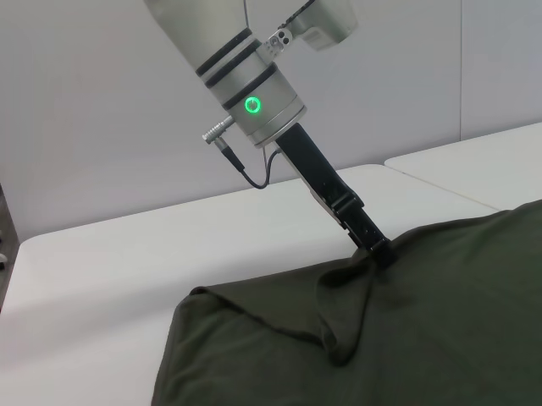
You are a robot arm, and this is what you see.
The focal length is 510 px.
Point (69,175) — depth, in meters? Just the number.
0.777
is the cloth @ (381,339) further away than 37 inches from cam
no
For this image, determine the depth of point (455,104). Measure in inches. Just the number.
38.1
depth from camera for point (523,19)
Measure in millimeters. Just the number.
954
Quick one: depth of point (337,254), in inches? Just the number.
23.6
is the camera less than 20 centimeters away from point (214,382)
no
